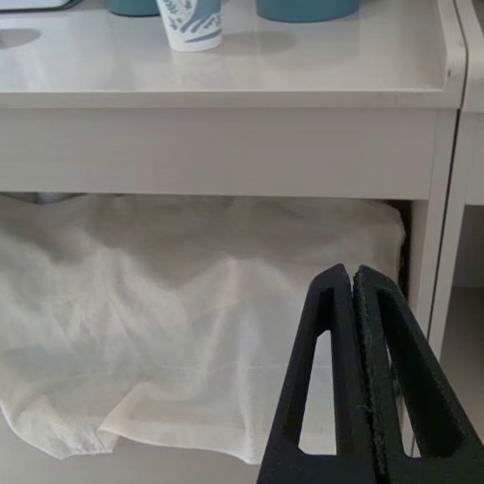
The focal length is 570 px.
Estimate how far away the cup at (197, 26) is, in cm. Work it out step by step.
True size ~ 5.3 cm
Opposite edges: (165, 26), (221, 26)
Size in the image = 221 - 165 = 56 px
Depth = focal length * true size / size in the image = 570 * 5.3 / 56 = 53.9 cm
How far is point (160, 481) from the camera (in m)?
0.953
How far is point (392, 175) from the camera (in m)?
0.521
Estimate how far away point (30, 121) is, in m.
0.522
